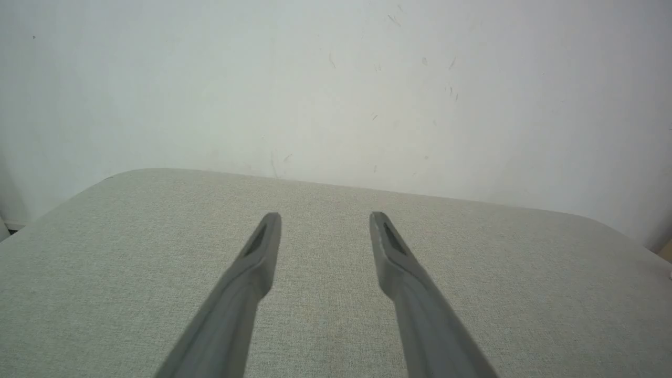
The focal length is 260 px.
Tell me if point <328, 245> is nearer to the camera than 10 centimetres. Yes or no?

No

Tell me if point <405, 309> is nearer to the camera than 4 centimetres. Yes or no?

No

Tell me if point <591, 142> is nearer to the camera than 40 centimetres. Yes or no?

No

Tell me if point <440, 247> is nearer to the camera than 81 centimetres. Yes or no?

Yes

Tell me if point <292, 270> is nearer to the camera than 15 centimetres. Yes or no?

No

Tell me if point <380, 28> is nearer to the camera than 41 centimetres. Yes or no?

No

